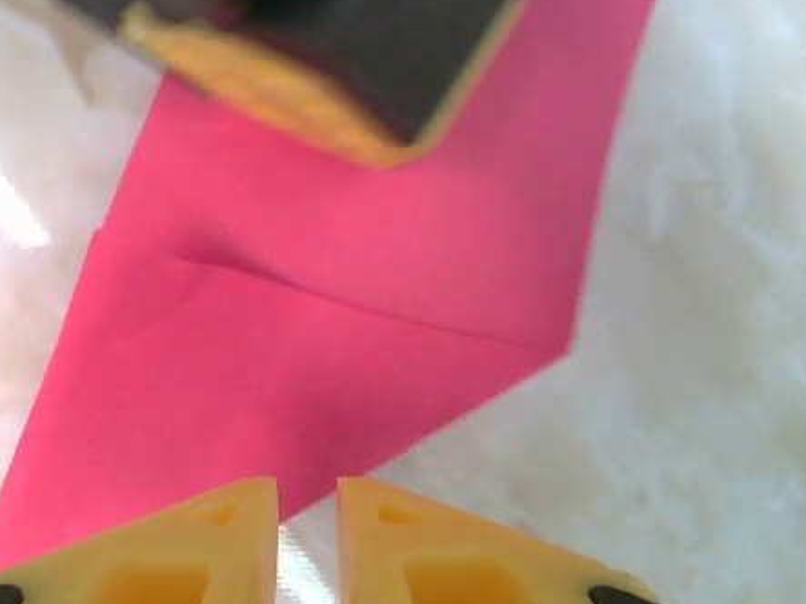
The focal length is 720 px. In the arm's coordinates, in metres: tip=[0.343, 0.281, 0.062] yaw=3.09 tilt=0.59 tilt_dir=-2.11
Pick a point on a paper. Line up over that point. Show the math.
Paper: at (292, 312)
Where the gripper would land: (229, 435)
Offset right in the image ≈ 0.014 m
Offset up in the image ≈ 0.025 m
Image right, in the arm's axes = (cos(yaw), sin(yaw)) = (cos(3.09), sin(3.09)) = (-0.999, 0.052)
Image up, in the arm's axes = (-sin(yaw), cos(yaw)) = (-0.052, -0.999)
Move = offset right * image right + offset up * image up = 0.014 * (-0.999, 0.052) + 0.025 * (-0.052, -0.999) = (-0.015, -0.024) m
Target = tip + move = (0.343, 0.281) + (-0.015, -0.024) = (0.328, 0.257) m
Distance to move = sqrt((-0.015)^2 + (-0.024)^2) = 0.028 m
Already lined up (within 0.02 m)? 0.028 >= 0.02, so no
